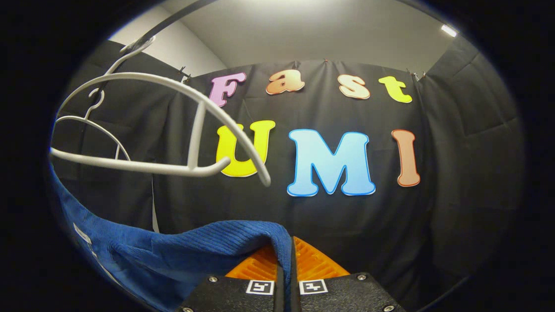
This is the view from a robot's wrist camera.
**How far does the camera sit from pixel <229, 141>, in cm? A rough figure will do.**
about 76 centimetres

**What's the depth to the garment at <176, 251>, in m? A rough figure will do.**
about 0.11 metres

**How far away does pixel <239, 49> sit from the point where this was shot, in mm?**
about 2039 millimetres

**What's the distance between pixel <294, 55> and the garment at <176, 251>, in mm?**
about 2893 millimetres

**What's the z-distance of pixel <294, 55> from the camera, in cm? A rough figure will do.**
about 216 centimetres

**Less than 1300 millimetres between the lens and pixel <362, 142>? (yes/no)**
yes

